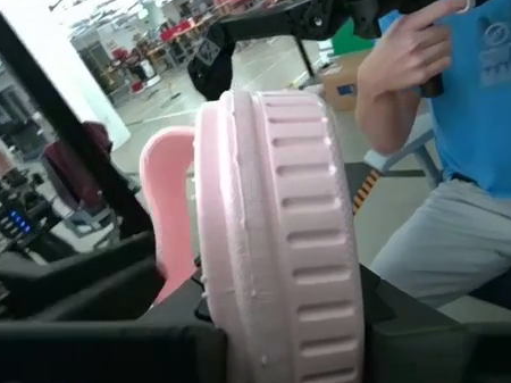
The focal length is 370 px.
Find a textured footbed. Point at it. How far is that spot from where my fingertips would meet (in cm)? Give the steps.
Where the fingertips would meet: at (280, 252), depth: about 11.0 cm
Textured footbed: at (273, 202), depth: about 6.6 cm
Forward = object depth - fingertip depth = 6.6 - 11.0 = -4.4 cm
Right of the fingertips: about -0.5 cm
Down from the fingertips: about -1.6 cm
Straight-line distance = sqrt(forward^2 + right^2 + down^2) = sqrt((-4.4)^2 + (-0.5)^2 + (-1.6)^2) = 4.7 cm
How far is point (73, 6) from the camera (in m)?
4.891
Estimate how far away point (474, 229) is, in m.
0.662
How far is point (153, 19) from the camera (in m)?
5.291
